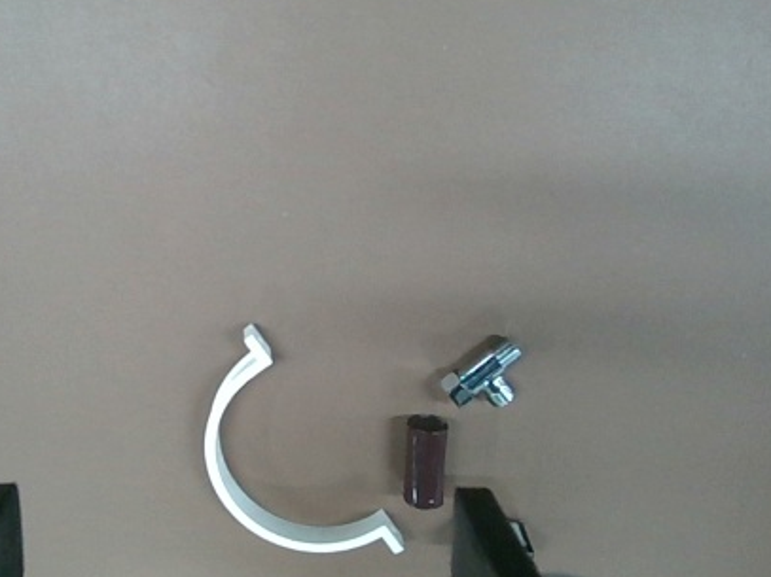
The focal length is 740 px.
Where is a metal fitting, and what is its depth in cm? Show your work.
Pixel: (480, 377)
Opposite edges: (459, 405), (520, 351)
Apparent span = sqrt((520 - 459)^2 + (405 - 351)^2) = 81 px
Physical span: about 5.7 cm
Distance from the camera = focal length * physical span / apparent span = 740 * 5.7 / 81 = 52.1 cm
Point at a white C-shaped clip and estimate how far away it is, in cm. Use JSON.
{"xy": [311, 538], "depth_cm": 54.6}
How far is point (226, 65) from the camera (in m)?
0.497
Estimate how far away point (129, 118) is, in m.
0.506
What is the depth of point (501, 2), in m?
0.482
